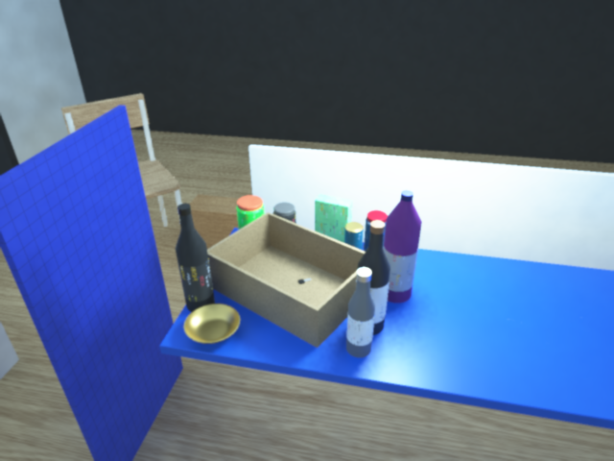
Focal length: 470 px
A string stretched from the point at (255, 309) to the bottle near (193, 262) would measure 0.2 m.
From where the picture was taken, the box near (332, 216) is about 1.4 m away.
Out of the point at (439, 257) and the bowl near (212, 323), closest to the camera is the bowl near (212, 323).
